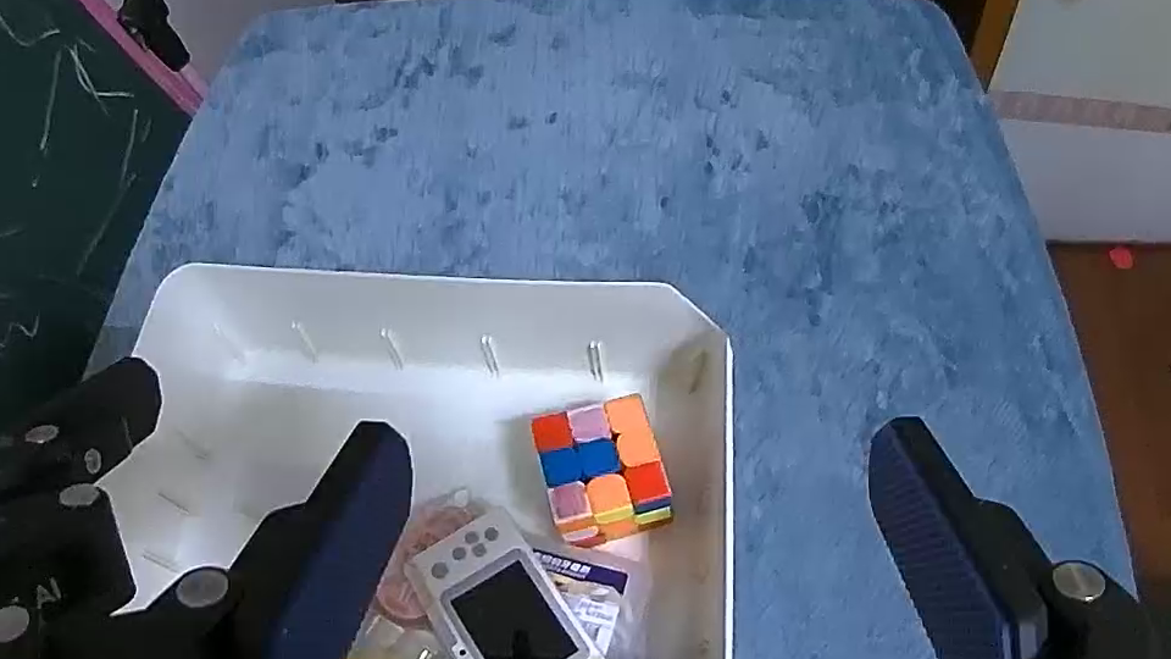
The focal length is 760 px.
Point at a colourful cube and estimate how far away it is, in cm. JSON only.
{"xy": [601, 463], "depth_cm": 33.2}
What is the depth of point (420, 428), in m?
0.398
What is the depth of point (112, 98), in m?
0.613
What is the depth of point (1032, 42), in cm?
93.9
